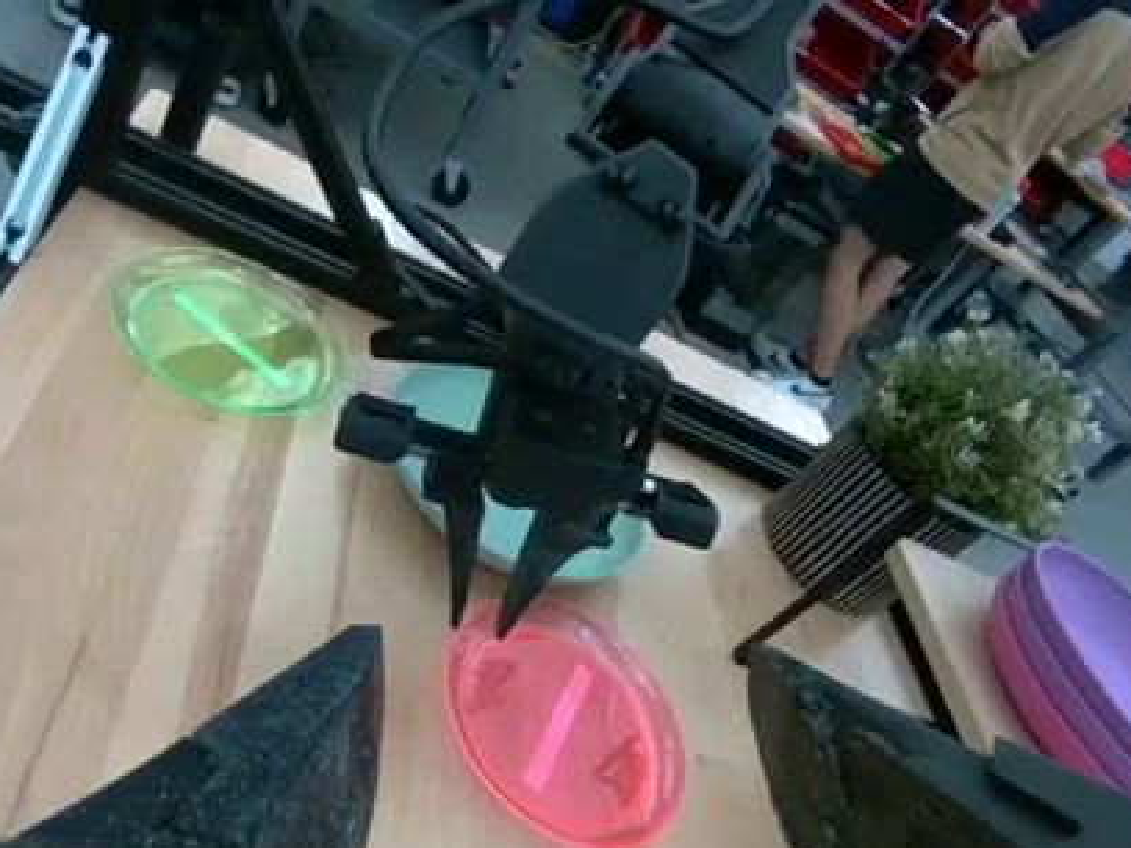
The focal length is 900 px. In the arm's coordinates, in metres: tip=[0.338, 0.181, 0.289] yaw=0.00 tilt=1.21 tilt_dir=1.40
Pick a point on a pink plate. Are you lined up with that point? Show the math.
Pink plate: at (564, 724)
Where the gripper would land if lowered vertically: below the picture
Error right in the picture ≈ 0.181 m
Error up in the picture ≈ 0.216 m
Picture right, in the arm's axes = (cos(yaw), sin(yaw)) = (cos(0.00), sin(0.00)) = (1.000, 0.000)
Picture up, in the arm's axes = (-sin(yaw), cos(yaw)) = (0.000, 1.000)
Move = error right × picture right + error up × picture up = 0.181 × (1.000, 0.000) + 0.216 × (0.000, 1.000) = (0.181, 0.216) m
Target = tip + move = (0.338, 0.181) + (0.181, 0.216) = (0.519, 0.397) m
Length of the move = √(0.181² + 0.216²) = 0.282 m
Lined up (within 0.02 m)? 0.282 ≥ 0.02, so no
